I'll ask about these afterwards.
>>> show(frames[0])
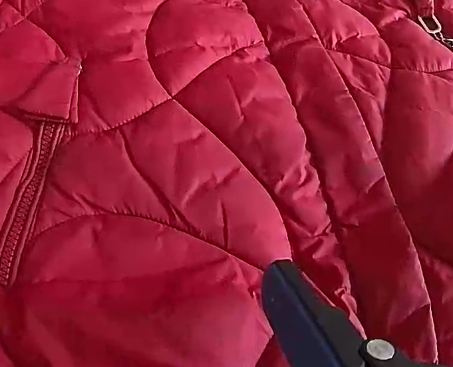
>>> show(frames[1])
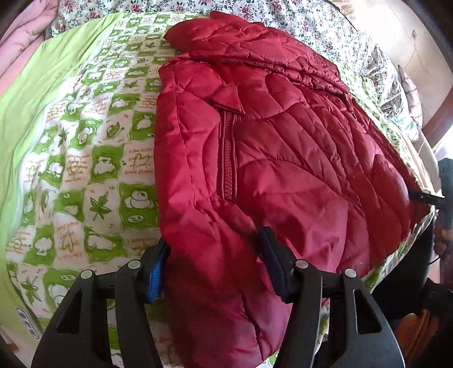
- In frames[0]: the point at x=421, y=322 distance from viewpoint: 7.5 in
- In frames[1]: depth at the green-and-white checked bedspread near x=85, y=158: 5.8 in
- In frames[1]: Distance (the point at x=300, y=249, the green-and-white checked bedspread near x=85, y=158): 8.8 in
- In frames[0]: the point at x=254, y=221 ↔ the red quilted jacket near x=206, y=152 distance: 2.0 in
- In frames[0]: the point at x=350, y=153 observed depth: 9.7 in
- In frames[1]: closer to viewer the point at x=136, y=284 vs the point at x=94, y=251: The point at x=136, y=284
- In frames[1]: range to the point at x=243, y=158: 6.1 in
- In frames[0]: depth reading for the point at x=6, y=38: 10.7 in
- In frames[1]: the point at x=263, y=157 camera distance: 6.4 in
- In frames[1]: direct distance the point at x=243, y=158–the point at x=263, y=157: 0.9 in
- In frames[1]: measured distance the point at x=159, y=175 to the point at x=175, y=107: 3.1 in
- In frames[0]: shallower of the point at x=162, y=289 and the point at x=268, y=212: The point at x=162, y=289
